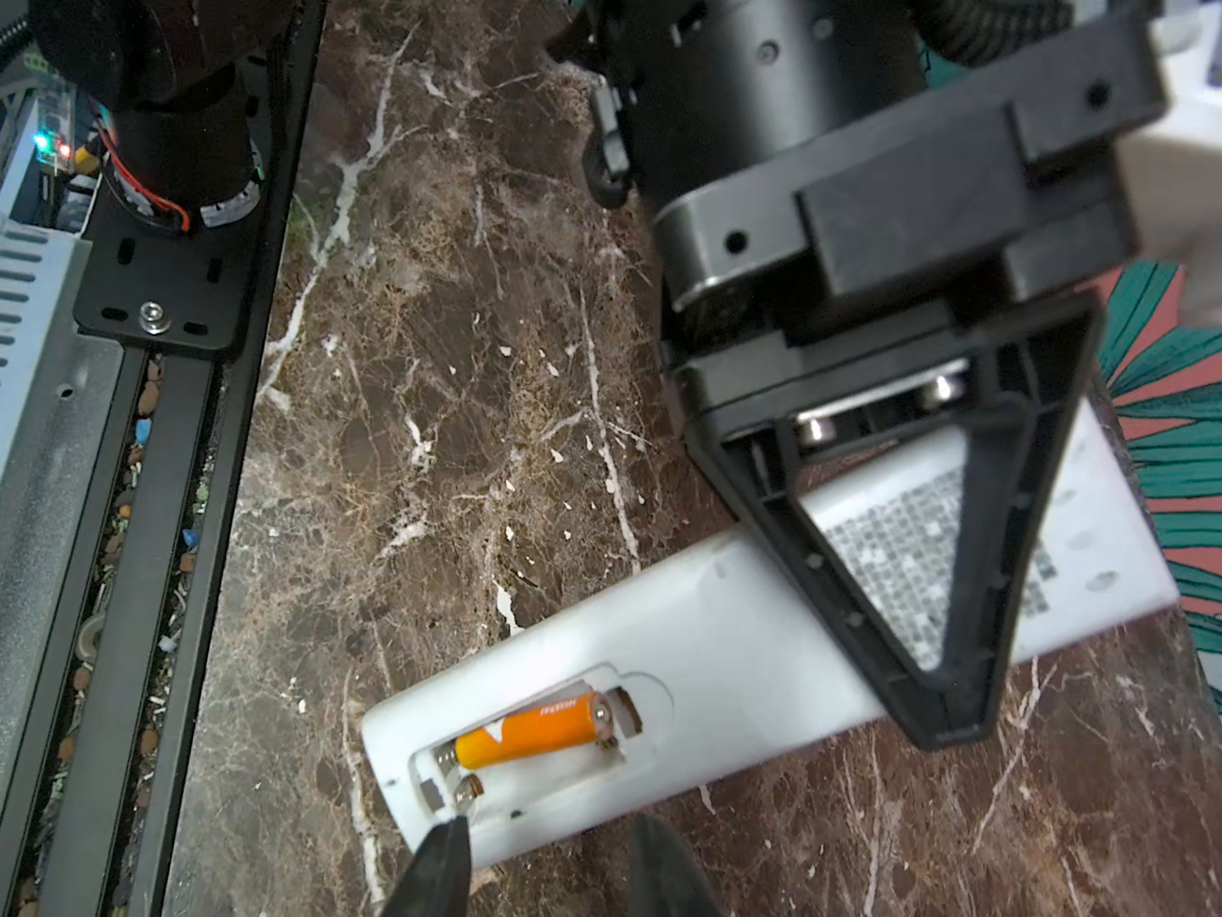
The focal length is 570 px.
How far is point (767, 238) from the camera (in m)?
0.08
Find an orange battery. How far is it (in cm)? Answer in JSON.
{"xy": [571, 723], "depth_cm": 13.5}
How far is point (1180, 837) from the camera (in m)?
0.39
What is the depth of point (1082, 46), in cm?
7.2
